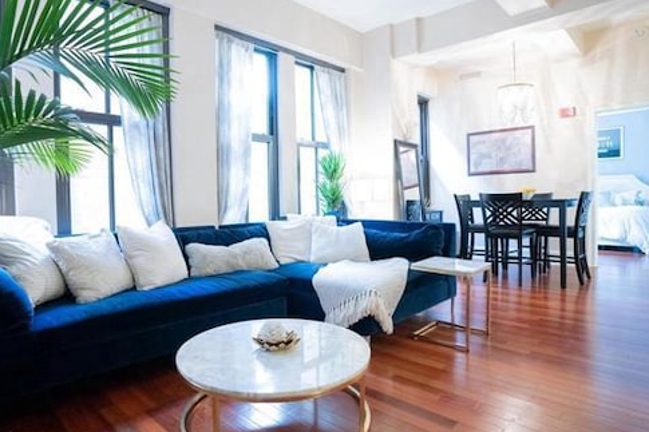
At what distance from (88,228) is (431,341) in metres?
2.71

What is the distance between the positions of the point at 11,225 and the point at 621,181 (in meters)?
9.22

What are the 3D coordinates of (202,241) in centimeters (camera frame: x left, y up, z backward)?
(98, -20, -310)

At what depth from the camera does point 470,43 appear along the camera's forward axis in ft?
15.8

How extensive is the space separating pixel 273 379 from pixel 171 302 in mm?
1052

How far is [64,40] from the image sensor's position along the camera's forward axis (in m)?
1.38

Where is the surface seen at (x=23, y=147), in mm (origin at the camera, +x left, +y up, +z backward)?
(1678, 380, -2067)

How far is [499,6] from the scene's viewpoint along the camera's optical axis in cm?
433

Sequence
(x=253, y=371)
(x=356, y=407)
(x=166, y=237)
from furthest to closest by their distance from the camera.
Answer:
(x=166, y=237) > (x=356, y=407) > (x=253, y=371)

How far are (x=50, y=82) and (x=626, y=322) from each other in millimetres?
4651

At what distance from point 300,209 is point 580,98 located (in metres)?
4.08

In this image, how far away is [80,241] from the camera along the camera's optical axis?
2323mm

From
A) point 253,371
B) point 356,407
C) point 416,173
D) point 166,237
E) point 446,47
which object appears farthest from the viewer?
point 416,173

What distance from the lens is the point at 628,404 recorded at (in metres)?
2.04

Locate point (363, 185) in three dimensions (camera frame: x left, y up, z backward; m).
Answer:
(-0.46, 0.38, -4.96)

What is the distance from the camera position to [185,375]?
1.52 metres

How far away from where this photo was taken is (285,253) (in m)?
3.52

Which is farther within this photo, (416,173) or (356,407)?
(416,173)

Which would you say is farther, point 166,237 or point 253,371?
point 166,237

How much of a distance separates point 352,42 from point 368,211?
2.26 metres

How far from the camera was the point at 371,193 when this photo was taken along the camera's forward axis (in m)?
4.92

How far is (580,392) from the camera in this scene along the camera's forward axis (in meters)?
2.16

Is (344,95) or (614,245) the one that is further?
(614,245)
